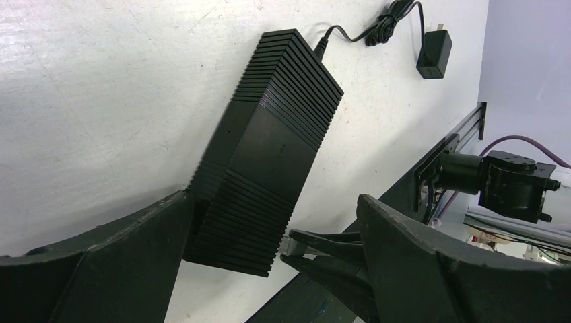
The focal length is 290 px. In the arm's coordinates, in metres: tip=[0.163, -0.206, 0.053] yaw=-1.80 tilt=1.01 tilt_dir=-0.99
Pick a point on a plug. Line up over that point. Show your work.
Plug: at (431, 64)
Spot straight below the gripper: (249, 190)
Error right in the picture ~ 0.292 m
Error up in the picture ~ 0.092 m
Picture right, in the arm's axes = (cos(yaw), sin(yaw)) = (cos(-1.80), sin(-1.80)) = (-0.227, -0.974)
Picture up, in the arm's axes = (-sin(yaw), cos(yaw)) = (0.974, -0.227)
Move = error right * picture right + error up * picture up = 0.292 * (-0.227, -0.974) + 0.092 * (0.974, -0.227) = (0.023, -0.305) m
New position = tip + move = (0.163, -0.206) + (0.023, -0.305) = (0.186, -0.511) m
Length of the move = sqrt(0.023**2 + (-0.305)**2) = 0.306 m
Lined up already (within 0.02 m)? 0.306 >= 0.02, so no
